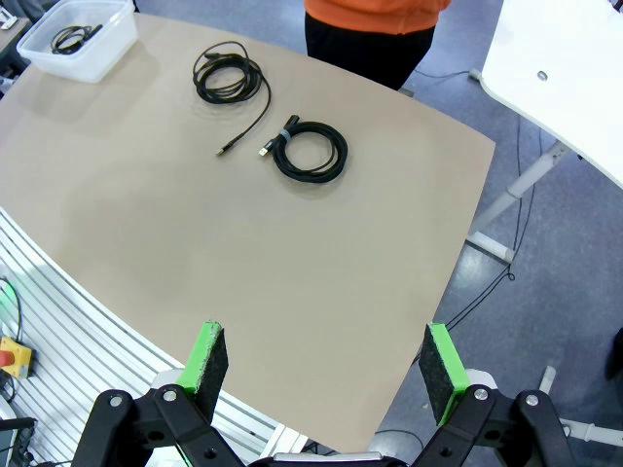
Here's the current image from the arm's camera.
The spot at (543, 180) has a depth from the camera of 1536 millimetres.
The camera's distance to the spot at (156, 223) comes out to 546 millimetres.
The scene depth at the spot at (424, 14) is 616 millimetres.
The spot at (543, 180) and the spot at (424, 14) sit about 1331 millimetres from each other.
Going straight from the spot at (565, 229) to the spot at (156, 223) covers 1779 millimetres.
In camera coordinates, the spot at (313, 218) has a depth of 547 millimetres.
The spot at (288, 172) lies at a distance from the spot at (571, 430) of about 1267 millimetres.
